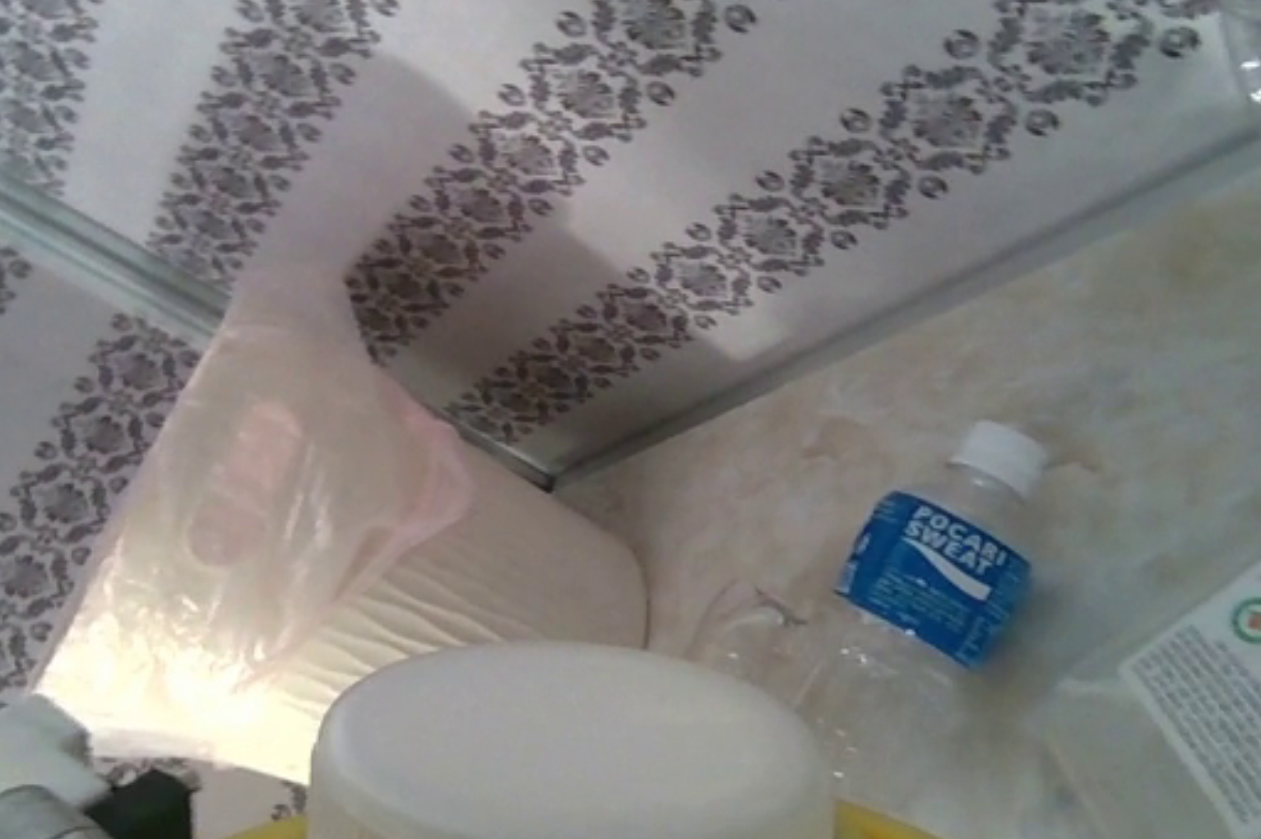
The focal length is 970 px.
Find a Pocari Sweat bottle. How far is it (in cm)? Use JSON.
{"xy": [934, 578], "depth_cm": 35.3}
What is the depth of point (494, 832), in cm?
6.2
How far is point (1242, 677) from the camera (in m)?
0.251
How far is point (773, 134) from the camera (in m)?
0.489
